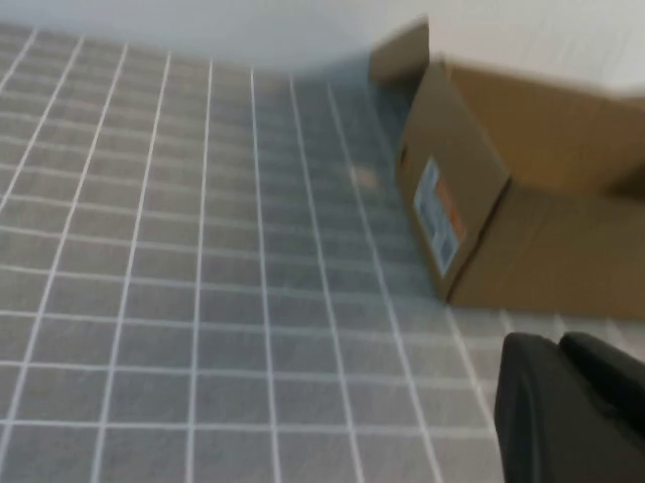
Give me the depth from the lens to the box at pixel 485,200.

42.9 cm.

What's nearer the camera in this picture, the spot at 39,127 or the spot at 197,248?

The spot at 197,248.

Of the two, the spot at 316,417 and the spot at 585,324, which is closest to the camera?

The spot at 316,417.

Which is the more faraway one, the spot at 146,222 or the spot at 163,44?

The spot at 163,44.

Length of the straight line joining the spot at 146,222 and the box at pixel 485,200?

25.7 cm.

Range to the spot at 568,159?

63.5 cm.

